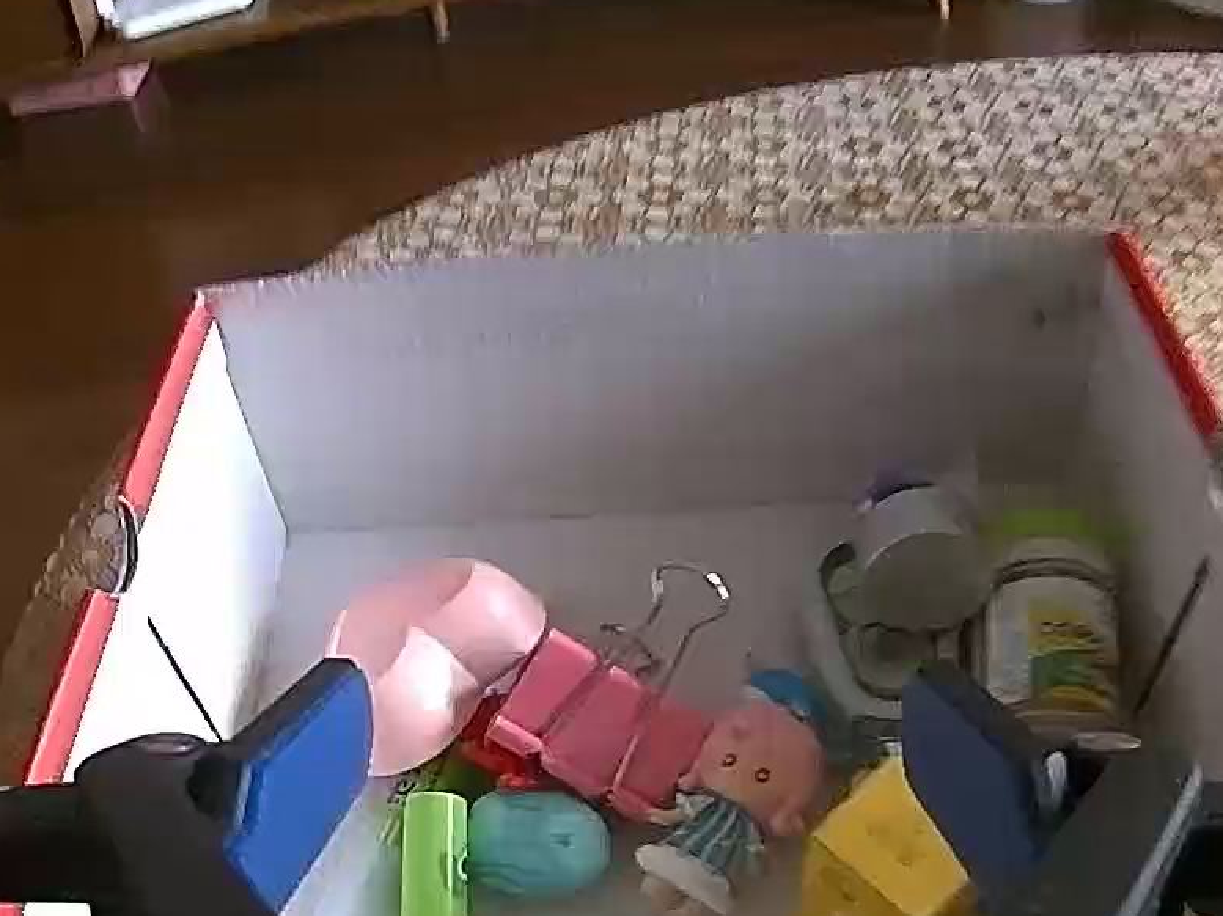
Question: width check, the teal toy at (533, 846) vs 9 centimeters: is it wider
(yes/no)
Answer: no

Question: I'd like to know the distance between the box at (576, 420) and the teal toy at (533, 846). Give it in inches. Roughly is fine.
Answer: 5 inches

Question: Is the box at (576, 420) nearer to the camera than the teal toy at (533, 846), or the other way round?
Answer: the teal toy

